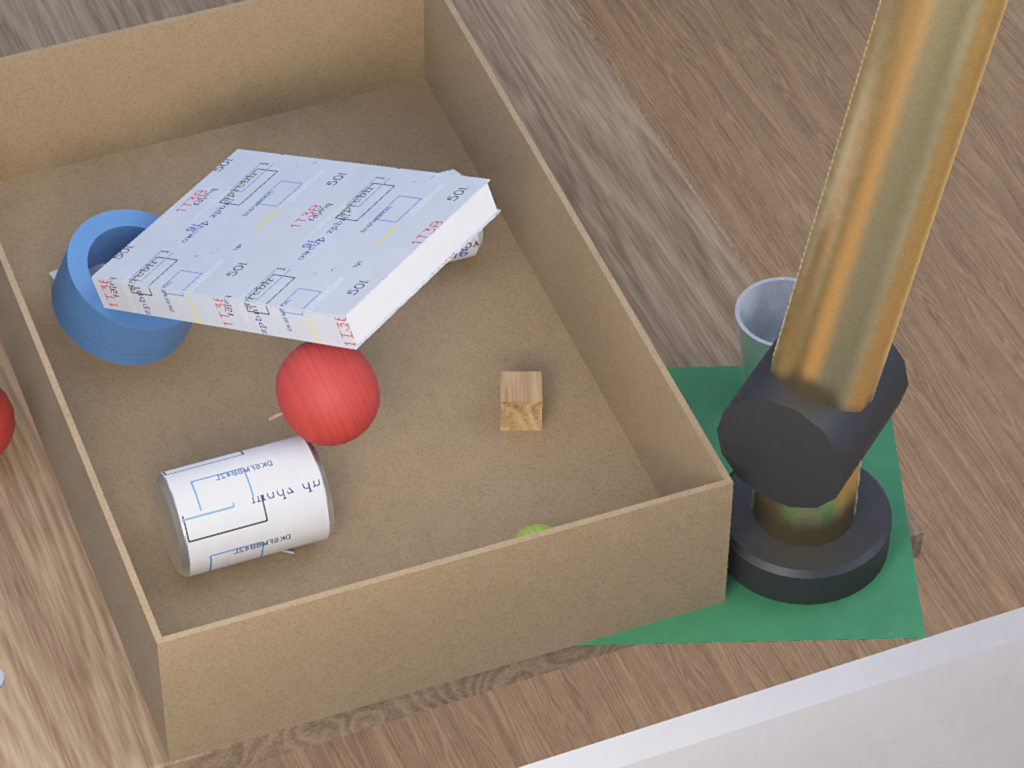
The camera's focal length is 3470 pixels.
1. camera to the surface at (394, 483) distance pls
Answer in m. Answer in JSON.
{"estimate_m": 2.47}
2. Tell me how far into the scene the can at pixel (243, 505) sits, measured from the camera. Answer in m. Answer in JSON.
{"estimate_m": 2.36}
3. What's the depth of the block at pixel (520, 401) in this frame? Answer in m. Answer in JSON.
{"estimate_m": 2.49}
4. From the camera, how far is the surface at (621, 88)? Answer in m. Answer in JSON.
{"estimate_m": 2.78}
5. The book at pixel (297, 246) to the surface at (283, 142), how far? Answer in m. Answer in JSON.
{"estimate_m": 0.32}
